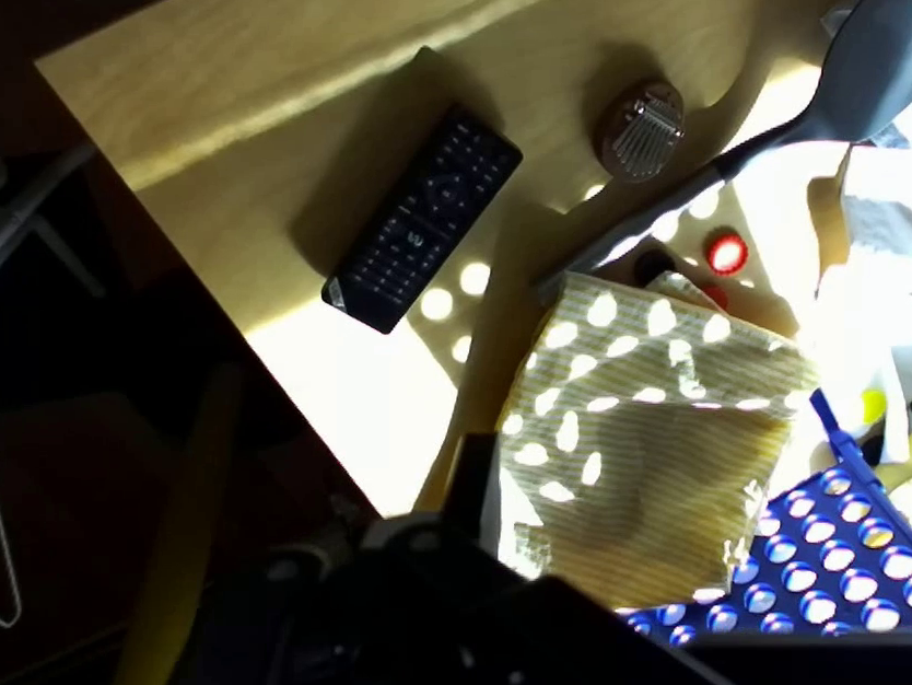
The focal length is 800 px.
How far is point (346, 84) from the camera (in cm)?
50.1
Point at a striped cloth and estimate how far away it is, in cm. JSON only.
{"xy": [631, 453], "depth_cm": 65.6}
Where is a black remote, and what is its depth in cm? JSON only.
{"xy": [422, 219], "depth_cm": 51.9}
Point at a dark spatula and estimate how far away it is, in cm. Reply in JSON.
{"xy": [865, 71], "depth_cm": 50.7}
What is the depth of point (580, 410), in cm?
63.3
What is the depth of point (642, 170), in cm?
54.0
